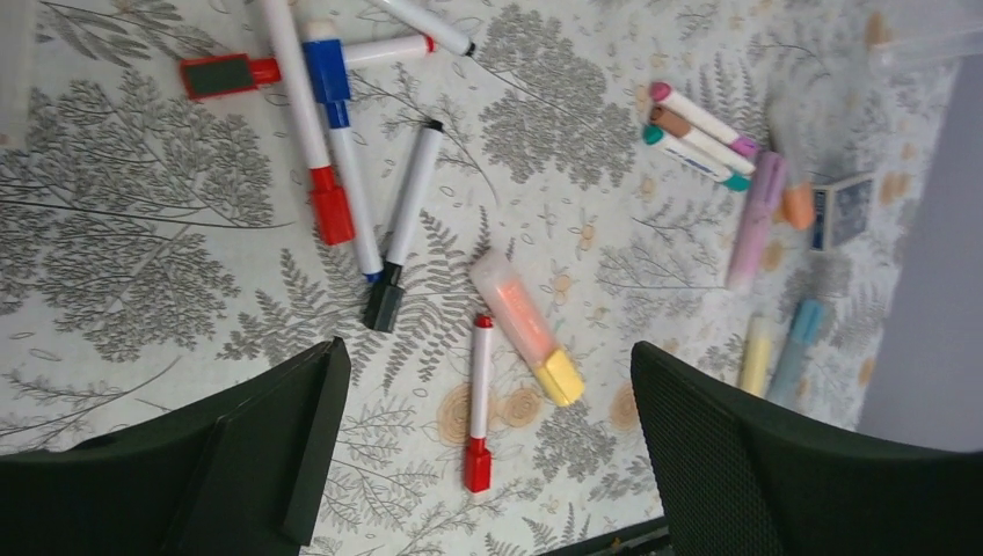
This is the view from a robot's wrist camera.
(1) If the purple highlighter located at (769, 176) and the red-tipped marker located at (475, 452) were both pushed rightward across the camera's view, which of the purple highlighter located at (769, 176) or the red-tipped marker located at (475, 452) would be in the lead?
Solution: The purple highlighter
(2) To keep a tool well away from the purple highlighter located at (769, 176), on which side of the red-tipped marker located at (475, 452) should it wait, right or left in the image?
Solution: Left
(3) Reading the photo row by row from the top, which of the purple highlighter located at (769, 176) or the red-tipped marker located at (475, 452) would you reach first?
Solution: The purple highlighter
